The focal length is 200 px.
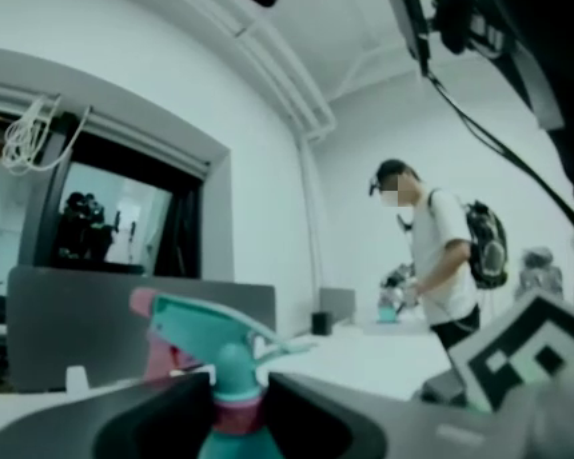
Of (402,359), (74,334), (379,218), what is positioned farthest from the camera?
(379,218)

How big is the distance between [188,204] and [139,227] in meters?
0.316

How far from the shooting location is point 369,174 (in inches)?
84.38

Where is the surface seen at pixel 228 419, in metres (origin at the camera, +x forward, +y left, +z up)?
(0.069, 0.024, -0.094)

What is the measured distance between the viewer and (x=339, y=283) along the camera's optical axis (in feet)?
6.596

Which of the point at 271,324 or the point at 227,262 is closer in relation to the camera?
the point at 271,324

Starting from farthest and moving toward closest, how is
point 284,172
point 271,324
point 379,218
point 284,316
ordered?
point 379,218, point 284,172, point 284,316, point 271,324

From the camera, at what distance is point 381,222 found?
1.984 metres

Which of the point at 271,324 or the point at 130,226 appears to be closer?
the point at 271,324

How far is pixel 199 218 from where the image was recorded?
3.495 ft

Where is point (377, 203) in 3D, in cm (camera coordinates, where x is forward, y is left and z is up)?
(204.2, -89.5, 27.4)

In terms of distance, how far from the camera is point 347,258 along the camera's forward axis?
204.2 centimetres

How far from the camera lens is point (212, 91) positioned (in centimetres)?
112.6

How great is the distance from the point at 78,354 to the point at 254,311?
52.4 cm

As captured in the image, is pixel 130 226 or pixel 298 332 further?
pixel 298 332

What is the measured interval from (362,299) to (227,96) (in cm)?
200.4

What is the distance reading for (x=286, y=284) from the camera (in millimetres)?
1292

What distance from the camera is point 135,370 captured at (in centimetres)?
27.7

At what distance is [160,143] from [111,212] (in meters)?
0.447

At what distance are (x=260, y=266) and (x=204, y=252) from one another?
0.312 metres

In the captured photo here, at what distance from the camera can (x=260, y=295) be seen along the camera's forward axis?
683 millimetres

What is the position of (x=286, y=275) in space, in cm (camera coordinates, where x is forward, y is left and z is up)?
(132.0, -0.1, -30.2)

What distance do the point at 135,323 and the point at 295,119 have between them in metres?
2.270
